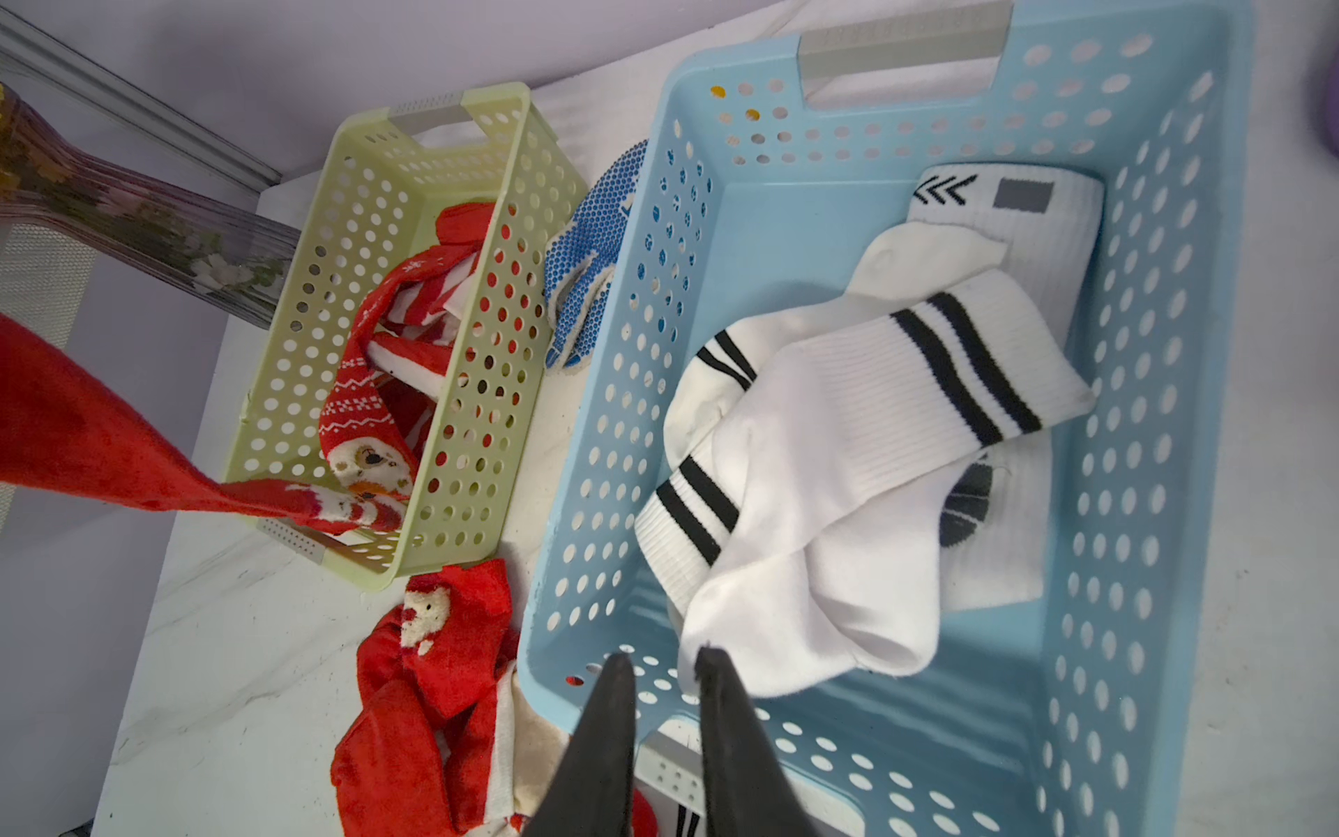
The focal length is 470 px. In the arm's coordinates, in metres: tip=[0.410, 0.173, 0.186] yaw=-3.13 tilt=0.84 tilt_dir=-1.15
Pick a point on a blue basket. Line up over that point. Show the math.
Blue basket: pixel (1131, 653)
Spot straight below the gripper: (769, 620)
Offset right in the image ≈ 0.109 m
Offset up in the image ≈ -0.003 m
Image right, in the arm's axes = (cos(yaw), sin(yaw)) = (cos(-3.13), sin(-3.13)) = (-1.000, -0.012)
Image up, in the arm's axes = (-sin(yaw), cos(yaw)) = (0.012, -1.000)
Move = offset right * image right + offset up * image up = 0.109 * (-1.000, -0.012) + (-0.003) * (0.012, -1.000) = (-0.109, 0.002) m
Target = tip + move = (0.410, 0.173) + (-0.109, 0.002) = (0.301, 0.175) m
Length of the move = sqrt((-0.109)^2 + 0.002^2) = 0.109 m
Already lined up (within 0.02 m)? 0.109 >= 0.02, so no
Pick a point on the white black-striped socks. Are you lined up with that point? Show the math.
White black-striped socks: pixel (856, 448)
Spot straight below the gripper: (769, 620)
Offset right in the image ≈ 0.038 m
Offset up in the image ≈ 0.064 m
Image right, in the arm's axes = (cos(yaw), sin(yaw)) = (cos(-3.13), sin(-3.13)) = (-1.000, -0.012)
Image up, in the arm's axes = (-sin(yaw), cos(yaw)) = (0.012, -1.000)
Move = offset right * image right + offset up * image up = 0.038 * (-1.000, -0.012) + 0.064 * (0.012, -1.000) = (-0.037, -0.064) m
Target = tip + move = (0.410, 0.173) + (-0.037, -0.064) = (0.373, 0.109) m
Length of the move = sqrt((-0.037)^2 + (-0.064)^2) = 0.074 m
Lined up (within 0.02 m)? 0.074 >= 0.02, so no
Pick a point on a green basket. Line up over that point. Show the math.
Green basket: pixel (378, 137)
Spot straight below the gripper: (769, 620)
Offset right in the image ≈ -0.289 m
Offset up in the image ≈ 0.319 m
Image right, in the arm's axes = (cos(yaw), sin(yaw)) = (cos(-3.13), sin(-3.13)) = (-1.000, -0.012)
Image up, in the arm's axes = (-sin(yaw), cos(yaw)) = (0.012, -1.000)
Move = offset right * image right + offset up * image up = -0.289 * (-1.000, -0.012) + 0.319 * (0.012, -1.000) = (0.293, -0.316) m
Target = tip + move = (0.410, 0.173) + (0.293, -0.316) = (0.703, -0.143) m
Length of the move = sqrt(0.293^2 + (-0.316)^2) = 0.431 m
Already lined up (within 0.02 m)? 0.431 >= 0.02, so no
